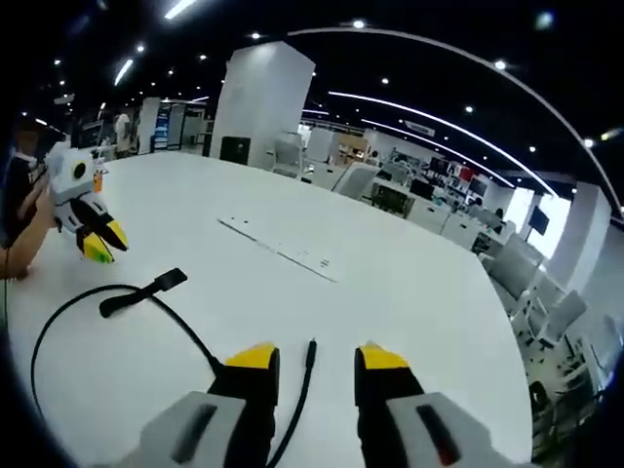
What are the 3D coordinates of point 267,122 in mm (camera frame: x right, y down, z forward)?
(-662, -1738, 2444)

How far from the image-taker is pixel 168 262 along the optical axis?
26.6cm

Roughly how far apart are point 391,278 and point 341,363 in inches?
8.99

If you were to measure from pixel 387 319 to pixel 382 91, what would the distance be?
4.889 metres

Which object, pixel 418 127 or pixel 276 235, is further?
pixel 418 127

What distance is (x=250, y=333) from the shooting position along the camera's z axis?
0.210 metres

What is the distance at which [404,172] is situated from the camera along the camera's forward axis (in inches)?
104.16

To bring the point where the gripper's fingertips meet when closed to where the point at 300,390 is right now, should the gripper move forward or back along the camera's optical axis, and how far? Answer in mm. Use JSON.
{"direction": "forward", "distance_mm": 36}

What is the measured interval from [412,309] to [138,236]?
1.747ft

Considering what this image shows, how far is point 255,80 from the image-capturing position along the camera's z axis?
2088mm

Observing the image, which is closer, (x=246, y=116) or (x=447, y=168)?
(x=246, y=116)

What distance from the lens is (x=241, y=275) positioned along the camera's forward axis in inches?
11.55

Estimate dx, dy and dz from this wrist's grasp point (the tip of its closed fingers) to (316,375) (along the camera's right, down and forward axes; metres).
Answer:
(-0.010, 0.079, 0.055)

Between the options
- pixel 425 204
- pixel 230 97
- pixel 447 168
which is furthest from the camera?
pixel 447 168

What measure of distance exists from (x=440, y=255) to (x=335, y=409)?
57.9 cm

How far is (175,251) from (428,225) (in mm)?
2199

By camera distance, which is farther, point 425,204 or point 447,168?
point 447,168

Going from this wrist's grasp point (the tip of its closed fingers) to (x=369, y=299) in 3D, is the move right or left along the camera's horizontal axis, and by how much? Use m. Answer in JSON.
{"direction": "right", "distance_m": 0.075}

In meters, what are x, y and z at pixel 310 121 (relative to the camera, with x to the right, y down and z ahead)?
(-0.131, -3.785, 5.391)

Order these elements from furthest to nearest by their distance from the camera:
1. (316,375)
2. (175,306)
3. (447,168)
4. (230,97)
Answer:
(447,168) > (230,97) > (175,306) > (316,375)

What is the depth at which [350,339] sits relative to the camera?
0.234m

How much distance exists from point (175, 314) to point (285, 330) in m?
0.137

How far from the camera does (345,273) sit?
0.365 metres

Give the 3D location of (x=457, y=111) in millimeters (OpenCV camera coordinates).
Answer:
(3002, -2830, 2804)

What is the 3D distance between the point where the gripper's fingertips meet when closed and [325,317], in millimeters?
139

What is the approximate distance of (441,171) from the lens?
3978 mm

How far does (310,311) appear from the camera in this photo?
265mm
